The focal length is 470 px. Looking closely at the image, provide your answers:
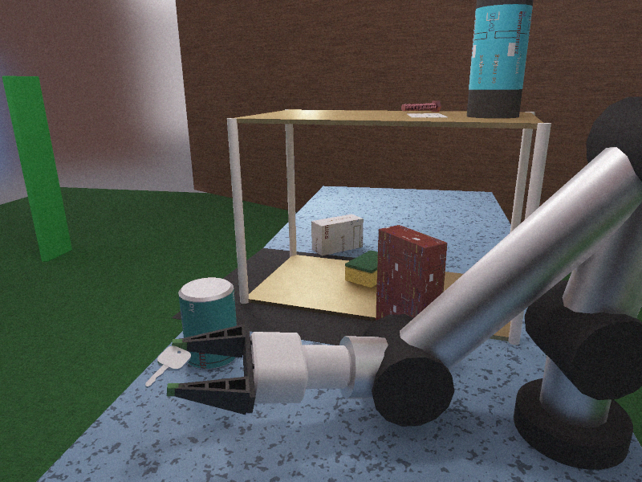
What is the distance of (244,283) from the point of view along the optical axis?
2.710ft

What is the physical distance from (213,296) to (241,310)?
0.669ft

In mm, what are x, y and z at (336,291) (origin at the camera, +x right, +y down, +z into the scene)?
(29, 93, 867)

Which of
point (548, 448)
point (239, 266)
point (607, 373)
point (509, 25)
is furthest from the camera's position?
point (239, 266)

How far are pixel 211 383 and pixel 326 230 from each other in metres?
0.63

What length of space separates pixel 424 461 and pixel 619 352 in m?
0.22

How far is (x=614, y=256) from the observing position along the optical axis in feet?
1.42

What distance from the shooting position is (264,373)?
45.7cm

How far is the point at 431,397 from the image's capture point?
49.4 centimetres

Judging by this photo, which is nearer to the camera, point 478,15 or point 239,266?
point 478,15

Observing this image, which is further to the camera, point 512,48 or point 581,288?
point 512,48

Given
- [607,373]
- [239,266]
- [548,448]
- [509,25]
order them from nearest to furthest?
[607,373]
[548,448]
[509,25]
[239,266]

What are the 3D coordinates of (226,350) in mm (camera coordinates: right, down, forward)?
(-102, 119, 509)

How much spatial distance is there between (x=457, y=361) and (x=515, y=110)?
39.5 cm

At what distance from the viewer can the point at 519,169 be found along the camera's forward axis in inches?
33.13

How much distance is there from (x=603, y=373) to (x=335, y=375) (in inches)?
10.11

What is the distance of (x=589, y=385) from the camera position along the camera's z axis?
448mm

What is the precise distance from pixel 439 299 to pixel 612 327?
0.522ft

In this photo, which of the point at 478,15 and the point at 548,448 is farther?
the point at 478,15

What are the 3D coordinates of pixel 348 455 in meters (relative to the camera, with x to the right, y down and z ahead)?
(0.029, 0.227, 0.497)

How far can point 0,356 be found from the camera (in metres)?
2.38

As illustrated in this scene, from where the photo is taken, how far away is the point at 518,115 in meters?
0.69

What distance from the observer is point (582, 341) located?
1.421ft
